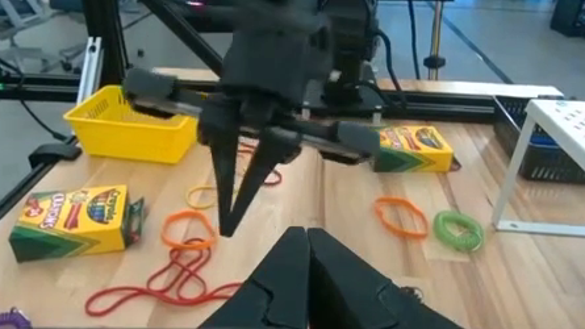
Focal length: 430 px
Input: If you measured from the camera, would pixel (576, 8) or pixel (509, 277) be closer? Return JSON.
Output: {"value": "pixel (509, 277)"}
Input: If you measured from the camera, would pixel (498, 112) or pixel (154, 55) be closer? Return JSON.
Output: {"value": "pixel (498, 112)"}
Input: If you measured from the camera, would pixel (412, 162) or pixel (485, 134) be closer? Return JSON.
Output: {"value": "pixel (412, 162)"}
